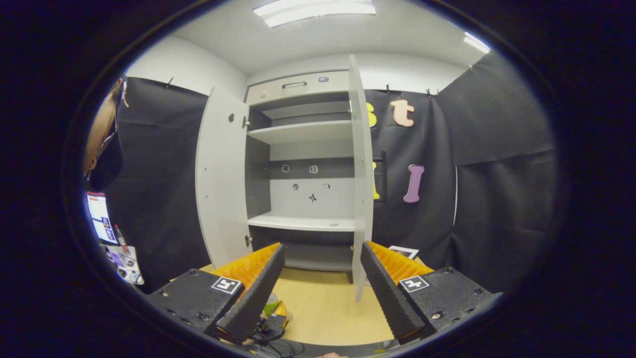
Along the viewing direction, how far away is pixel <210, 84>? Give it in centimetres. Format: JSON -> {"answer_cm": 100.0}
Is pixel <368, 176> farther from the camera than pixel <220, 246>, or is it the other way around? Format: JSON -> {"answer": "pixel <220, 246>"}
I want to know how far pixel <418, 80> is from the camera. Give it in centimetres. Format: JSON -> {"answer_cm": 99.6}
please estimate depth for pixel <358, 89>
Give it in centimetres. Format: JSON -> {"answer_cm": 31.3}
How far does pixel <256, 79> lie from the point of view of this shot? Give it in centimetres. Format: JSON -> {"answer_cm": 162.8}
